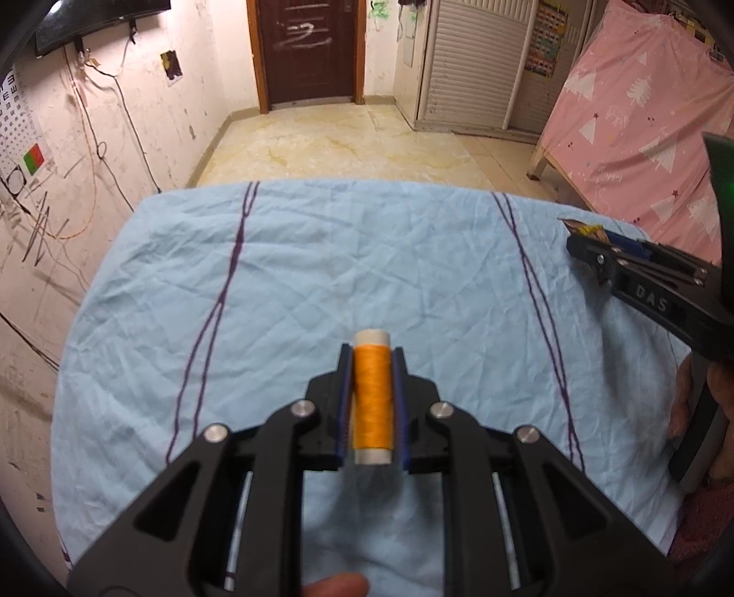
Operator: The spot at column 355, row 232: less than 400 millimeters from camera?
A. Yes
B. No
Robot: A
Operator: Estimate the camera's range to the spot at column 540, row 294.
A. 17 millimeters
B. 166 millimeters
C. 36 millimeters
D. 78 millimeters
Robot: B
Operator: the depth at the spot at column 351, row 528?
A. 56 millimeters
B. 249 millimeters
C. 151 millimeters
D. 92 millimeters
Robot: D
